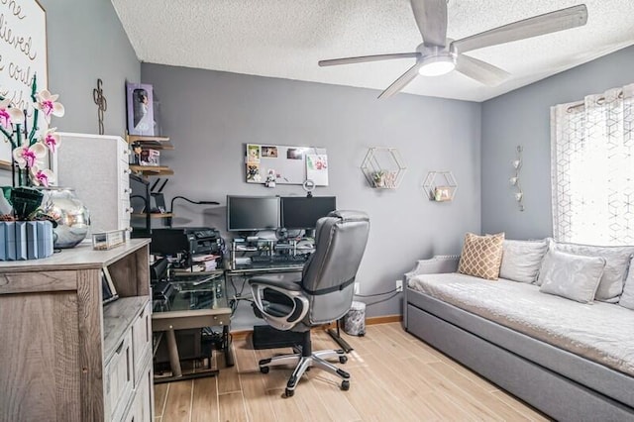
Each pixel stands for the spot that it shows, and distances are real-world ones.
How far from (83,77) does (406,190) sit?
115 inches

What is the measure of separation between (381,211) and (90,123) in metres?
2.61

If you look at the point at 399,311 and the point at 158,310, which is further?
the point at 399,311

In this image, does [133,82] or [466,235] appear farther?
[466,235]

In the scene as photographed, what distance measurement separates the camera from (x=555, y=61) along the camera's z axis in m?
2.78

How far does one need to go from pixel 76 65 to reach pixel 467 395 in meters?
2.82

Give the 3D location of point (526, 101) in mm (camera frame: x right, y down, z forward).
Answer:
(2104, -1099, 3332)

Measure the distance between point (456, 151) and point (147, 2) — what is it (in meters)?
3.21

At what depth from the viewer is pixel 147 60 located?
279 cm

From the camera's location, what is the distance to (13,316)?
0.71 metres

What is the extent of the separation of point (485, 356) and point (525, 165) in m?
2.03

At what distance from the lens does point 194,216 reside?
9.63 ft

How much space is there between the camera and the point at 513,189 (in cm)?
347

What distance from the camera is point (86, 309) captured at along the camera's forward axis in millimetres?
748

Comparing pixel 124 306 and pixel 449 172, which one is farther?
pixel 449 172

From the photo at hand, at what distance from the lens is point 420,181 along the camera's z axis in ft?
11.9

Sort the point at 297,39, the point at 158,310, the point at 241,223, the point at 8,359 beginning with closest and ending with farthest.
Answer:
the point at 8,359 < the point at 158,310 < the point at 297,39 < the point at 241,223

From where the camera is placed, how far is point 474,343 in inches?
94.1

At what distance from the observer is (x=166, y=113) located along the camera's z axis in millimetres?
2873

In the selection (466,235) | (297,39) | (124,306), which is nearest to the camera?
(124,306)

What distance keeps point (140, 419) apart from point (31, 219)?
897 mm

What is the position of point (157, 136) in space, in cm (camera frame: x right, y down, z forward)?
(-117, -55, 243)

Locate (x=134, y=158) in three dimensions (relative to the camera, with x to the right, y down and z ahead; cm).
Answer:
(-134, -39, 243)
